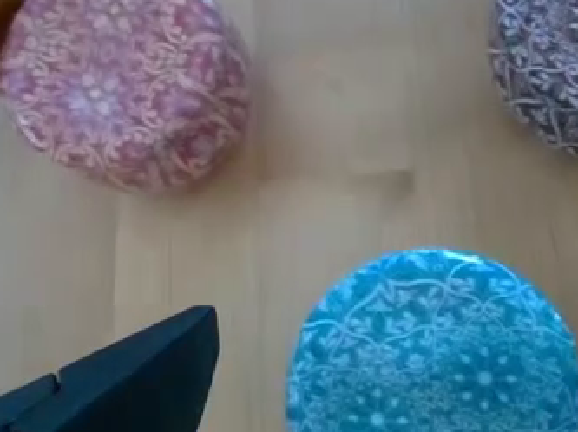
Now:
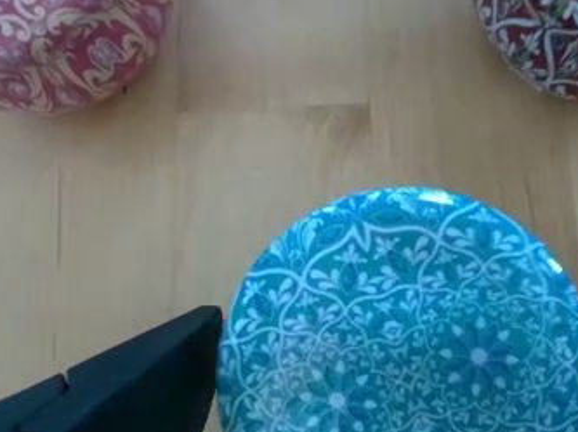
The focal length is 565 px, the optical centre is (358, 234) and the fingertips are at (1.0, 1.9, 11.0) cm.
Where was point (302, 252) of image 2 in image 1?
[343, 305]
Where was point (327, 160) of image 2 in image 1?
[380, 216]
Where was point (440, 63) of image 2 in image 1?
[471, 131]
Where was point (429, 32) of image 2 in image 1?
[462, 107]
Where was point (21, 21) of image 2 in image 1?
[147, 130]
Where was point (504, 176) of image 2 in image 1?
[529, 222]
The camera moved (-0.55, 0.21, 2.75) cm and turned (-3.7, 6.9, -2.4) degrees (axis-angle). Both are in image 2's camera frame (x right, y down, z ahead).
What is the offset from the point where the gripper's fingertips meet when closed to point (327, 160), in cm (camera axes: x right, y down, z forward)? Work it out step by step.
Same point in image 1: (380, 216)
Lens distortion: small
Without the rotation = (380, 216) rotated by (3.7, -6.9, 2.4) degrees = (313, 179)
Parallax in y = 179 - 160 = 19 px
Pixels from centre = 179 - 234 = -55 px
Depth = (focal length * move down - pixels from centre * move ahead) / parallax = (565 * 0.21 - (-55) * 2.75) / 19 = (118.65 - (-151.25)) / 19 = 269.9 / 19 = 14.2 cm
Right of the camera = (x - centre x) * depth / focal length = (327 - 358) * 14.2 / 565 = -0.8 cm
Down from the camera = (y - centre y) * depth / focal length = (160 - 234) * 14.2 / 565 = -1.9 cm
Offset = (right, down, depth) - fingertips = (-0.8, -1.9, 14.2) - (1.0, 1.9, 11.0) = (-1.8, -3.8, 3.2) cm
Would closing now pinch that exact spot? no
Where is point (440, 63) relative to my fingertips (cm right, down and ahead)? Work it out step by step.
Same point in image 1: (471, 131)
Lens distortion: small
Without the rotation = (471, 131) rotated by (3.7, -6.9, 2.4) degrees = (408, 98)
Parallax in y = 98 - 63 = 35 px
Pixels from centre = 98 - 234 = -136 px
Depth = (focal length * move down - pixels from centre * move ahead) / parallax = (565 * 0.21 - (-136) * 2.75) / 35 = (118.65 - (-374)) / 35 = 492.65 / 35 = 14.1 cm
Right of the camera = (x - centre x) * depth / focal length = (440 - 358) * 14.1 / 565 = 2.0 cm
Down from the camera = (y - centre y) * depth / focal length = (63 - 234) * 14.1 / 565 = -4.3 cm
Offset = (right, down, depth) - fingertips = (2.0, -4.3, 14.1) - (1.0, 1.9, 11.0) = (1.0, -6.2, 3.1) cm
Would closing now pinch that exact spot? no
